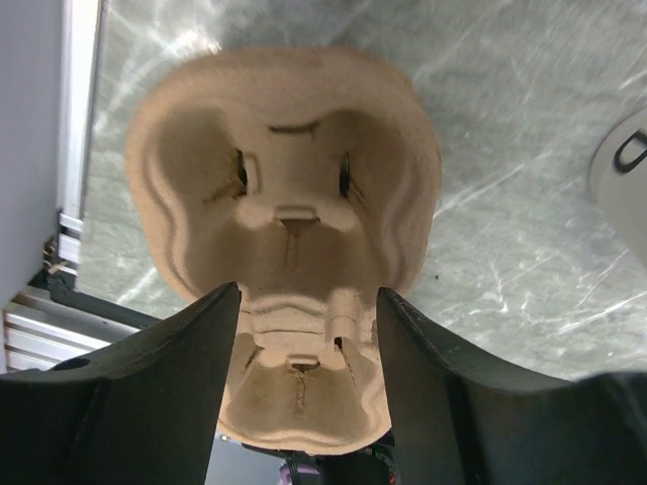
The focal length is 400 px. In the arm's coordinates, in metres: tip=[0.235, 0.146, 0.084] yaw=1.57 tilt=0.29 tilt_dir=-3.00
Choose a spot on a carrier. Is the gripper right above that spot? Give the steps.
Carrier: at (283, 192)
Spot straight below the gripper: (313, 241)
Offset right in the picture ≈ -0.015 m
Offset up in the picture ≈ 0.017 m
Picture right, in the arm's axes = (cos(yaw), sin(yaw)) = (cos(1.57), sin(1.57)) = (0.001, 1.000)
Picture up, in the arm's axes = (-sin(yaw), cos(yaw)) = (-1.000, 0.001)
Move = offset right × picture right + offset up × picture up = -0.015 × (0.001, 1.000) + 0.017 × (-1.000, 0.001) = (-0.017, -0.015) m
Target = tip + move = (0.235, 0.146) + (-0.017, -0.015) = (0.218, 0.131) m
Length of the move = √((-0.017)² + (-0.015)²) = 0.023 m
Lined up (within 0.02 m)? 0.023 ≥ 0.02, so no
